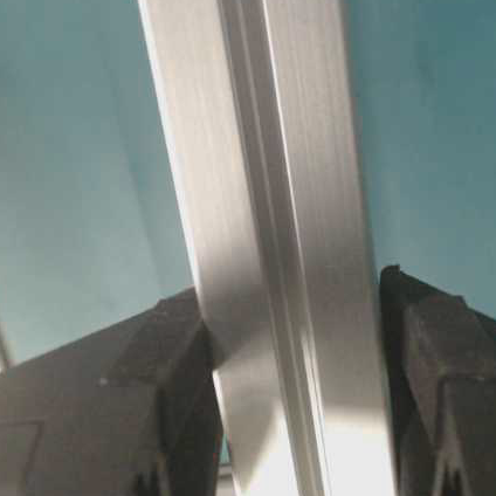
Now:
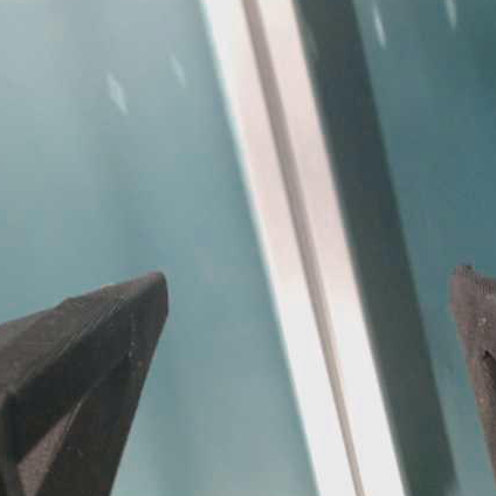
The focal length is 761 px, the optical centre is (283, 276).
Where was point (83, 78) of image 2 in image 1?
out of view
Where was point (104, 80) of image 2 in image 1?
out of view
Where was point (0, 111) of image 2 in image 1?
out of view
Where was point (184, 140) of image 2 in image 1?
out of view
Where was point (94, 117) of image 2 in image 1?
out of view
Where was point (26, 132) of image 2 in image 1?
out of view
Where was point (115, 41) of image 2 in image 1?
out of view
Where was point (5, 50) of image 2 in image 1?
out of view
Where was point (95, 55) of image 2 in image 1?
out of view
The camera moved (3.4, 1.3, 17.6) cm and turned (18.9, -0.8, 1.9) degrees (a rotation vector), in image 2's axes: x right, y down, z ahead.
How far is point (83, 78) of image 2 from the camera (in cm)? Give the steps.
In image 1: out of view, so can't triangulate
Depth by eye ~ 31.2 cm
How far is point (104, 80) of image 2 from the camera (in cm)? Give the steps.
In image 1: out of view, so can't triangulate
Depth by eye ~ 31.1 cm
